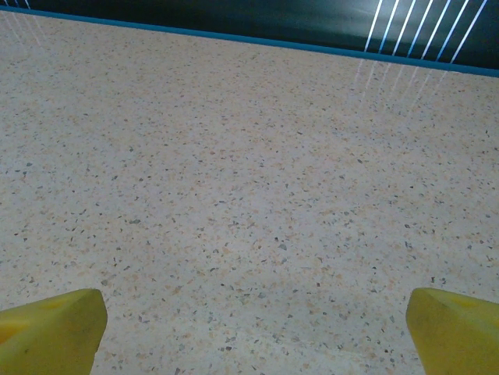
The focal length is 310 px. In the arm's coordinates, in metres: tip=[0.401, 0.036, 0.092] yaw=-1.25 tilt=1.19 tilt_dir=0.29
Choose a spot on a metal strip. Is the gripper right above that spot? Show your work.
Metal strip: at (453, 60)
Spot straight below the gripper: (246, 366)
Offset right in the picture ≈ 0.266 m
Offset up in the picture ≈ 0.347 m
Picture right, in the arm's axes = (cos(yaw), sin(yaw)) = (cos(-1.25), sin(-1.25)) = (0.315, -0.949)
Picture up, in the arm's axes = (-sin(yaw), cos(yaw)) = (0.949, 0.315)
Move = offset right × picture right + offset up × picture up = 0.266 × (0.315, -0.949) + 0.347 × (0.949, 0.315) = (0.413, -0.143) m
Target = tip + move = (0.401, 0.036) + (0.413, -0.143) = (0.814, -0.107) m
Length of the move = √(0.413² + (-0.143)²) = 0.437 m
Lined up (within 0.02 m)? 0.437 ≥ 0.02, so no
